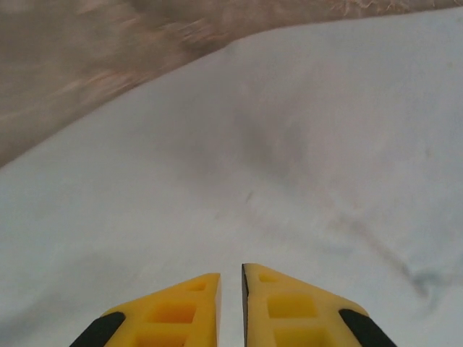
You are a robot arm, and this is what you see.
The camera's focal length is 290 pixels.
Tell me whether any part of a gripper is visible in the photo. Yes, two yellow gripper fingers can be seen at the bottom edge.
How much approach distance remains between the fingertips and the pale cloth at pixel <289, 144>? 60 mm.
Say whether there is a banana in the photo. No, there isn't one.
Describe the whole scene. A pale, whitish sheet of what looks like cloth fills most of the view, with soft folds and shadows across it. A mottled brown surface shows along the top and upper left. Two yellow gripper fingers with black parts reach in from the bottom, and the image is rather blurry.
